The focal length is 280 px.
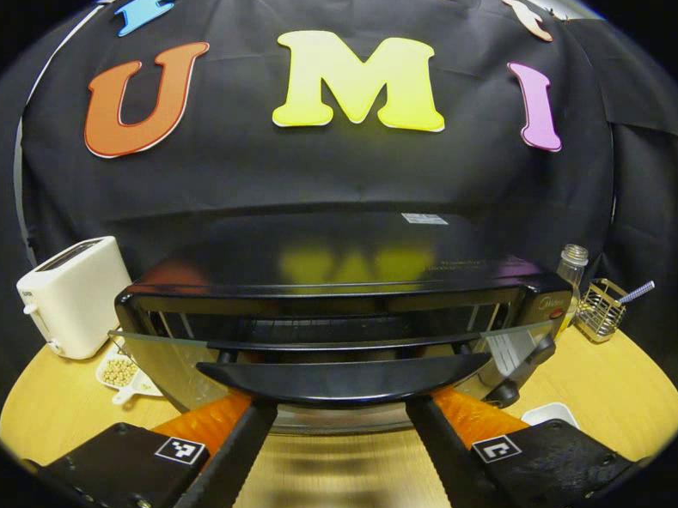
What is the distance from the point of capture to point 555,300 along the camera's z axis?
0.460ft

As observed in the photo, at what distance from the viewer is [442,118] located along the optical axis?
0.463m

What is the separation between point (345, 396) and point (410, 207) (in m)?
0.455

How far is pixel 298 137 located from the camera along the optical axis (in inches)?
17.41

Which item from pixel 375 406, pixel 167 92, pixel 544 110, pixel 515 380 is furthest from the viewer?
pixel 544 110

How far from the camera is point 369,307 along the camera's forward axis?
0.135 m

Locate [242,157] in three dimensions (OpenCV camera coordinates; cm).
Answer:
(-16.8, -19.4, 43.4)

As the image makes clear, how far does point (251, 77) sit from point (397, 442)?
2.139ft

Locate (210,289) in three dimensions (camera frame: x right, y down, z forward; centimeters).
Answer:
(-7.1, 2.1, 13.8)

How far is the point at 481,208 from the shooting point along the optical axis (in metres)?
0.517

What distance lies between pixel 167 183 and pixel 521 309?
21.34 inches

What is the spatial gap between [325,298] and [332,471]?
19.6 cm

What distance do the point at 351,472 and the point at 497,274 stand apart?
0.736ft

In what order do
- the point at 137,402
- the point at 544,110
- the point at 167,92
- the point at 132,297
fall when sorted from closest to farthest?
the point at 132,297 < the point at 137,402 < the point at 167,92 < the point at 544,110

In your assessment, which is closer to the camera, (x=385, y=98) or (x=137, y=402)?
(x=137, y=402)

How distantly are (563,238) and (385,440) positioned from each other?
2.369ft

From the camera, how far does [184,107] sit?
38.4cm

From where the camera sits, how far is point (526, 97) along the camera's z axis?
0.438m

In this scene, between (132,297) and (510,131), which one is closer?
(132,297)

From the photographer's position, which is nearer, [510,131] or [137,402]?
[137,402]

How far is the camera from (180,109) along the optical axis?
38.4 centimetres

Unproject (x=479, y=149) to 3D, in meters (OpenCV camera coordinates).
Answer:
(0.293, -0.255, 0.486)

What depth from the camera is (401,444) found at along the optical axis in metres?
0.195
